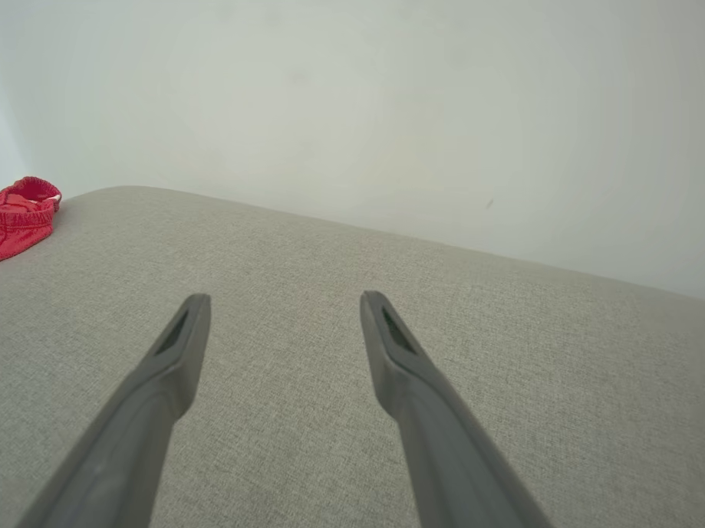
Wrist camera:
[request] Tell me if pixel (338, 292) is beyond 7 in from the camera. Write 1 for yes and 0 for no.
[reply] 1
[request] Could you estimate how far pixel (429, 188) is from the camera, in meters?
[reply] Around 0.539 m
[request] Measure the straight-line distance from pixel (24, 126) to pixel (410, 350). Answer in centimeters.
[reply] Around 112.0 cm
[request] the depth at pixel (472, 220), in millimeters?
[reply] Around 536 mm
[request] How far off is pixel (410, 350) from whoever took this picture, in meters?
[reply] Around 0.092 m
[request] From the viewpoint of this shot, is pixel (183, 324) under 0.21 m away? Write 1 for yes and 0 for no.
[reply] 1
